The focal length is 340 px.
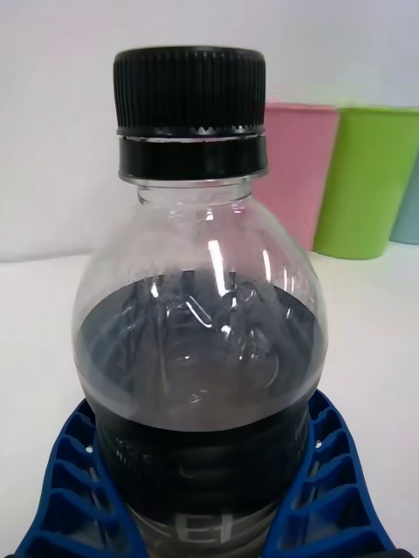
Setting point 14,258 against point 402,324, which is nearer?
point 402,324

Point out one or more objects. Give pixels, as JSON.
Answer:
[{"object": "bottle", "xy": [201, 350]}]

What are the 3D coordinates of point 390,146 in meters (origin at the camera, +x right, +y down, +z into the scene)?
(0.254, -0.188, 0.474)

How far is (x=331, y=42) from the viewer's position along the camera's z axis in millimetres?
534

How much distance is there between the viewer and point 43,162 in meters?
0.47

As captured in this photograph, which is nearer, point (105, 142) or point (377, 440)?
point (377, 440)

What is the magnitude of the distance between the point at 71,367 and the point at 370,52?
2.160ft

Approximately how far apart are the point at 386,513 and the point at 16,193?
53.5 cm

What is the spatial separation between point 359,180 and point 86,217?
0.41m

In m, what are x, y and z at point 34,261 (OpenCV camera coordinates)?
(-0.262, -0.028, 0.514)

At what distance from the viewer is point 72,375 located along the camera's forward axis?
1.019ft

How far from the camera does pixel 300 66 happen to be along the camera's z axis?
0.54 m

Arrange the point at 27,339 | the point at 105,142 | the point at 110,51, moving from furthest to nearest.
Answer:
the point at 105,142 > the point at 110,51 > the point at 27,339

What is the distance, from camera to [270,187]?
0.44m

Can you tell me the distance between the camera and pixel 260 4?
47.5cm

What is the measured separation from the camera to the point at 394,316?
1.342ft

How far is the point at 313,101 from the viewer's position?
1.871 feet

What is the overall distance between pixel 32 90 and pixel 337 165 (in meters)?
0.42
